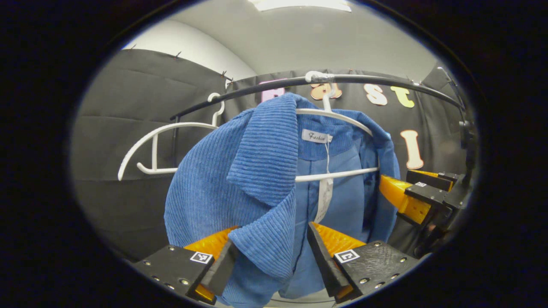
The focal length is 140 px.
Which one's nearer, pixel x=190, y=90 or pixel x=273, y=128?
Pixel x=273, y=128.
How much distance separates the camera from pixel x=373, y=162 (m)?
0.21 m.
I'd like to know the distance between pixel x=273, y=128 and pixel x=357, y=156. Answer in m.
0.18 m.
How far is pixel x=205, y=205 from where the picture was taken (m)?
0.11 m.
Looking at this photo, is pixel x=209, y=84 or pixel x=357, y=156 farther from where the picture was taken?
Pixel x=209, y=84.
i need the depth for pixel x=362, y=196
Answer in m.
0.20 m.
